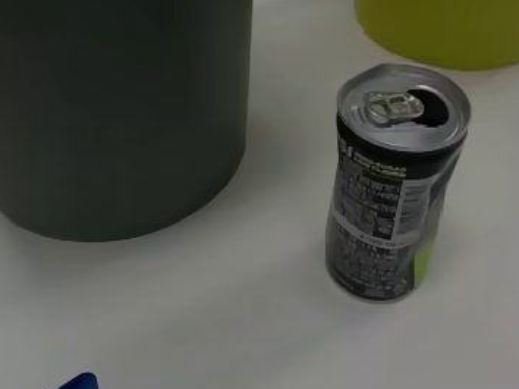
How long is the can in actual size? It comes to about 11.2 cm.
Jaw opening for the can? Around 4.5 cm across.
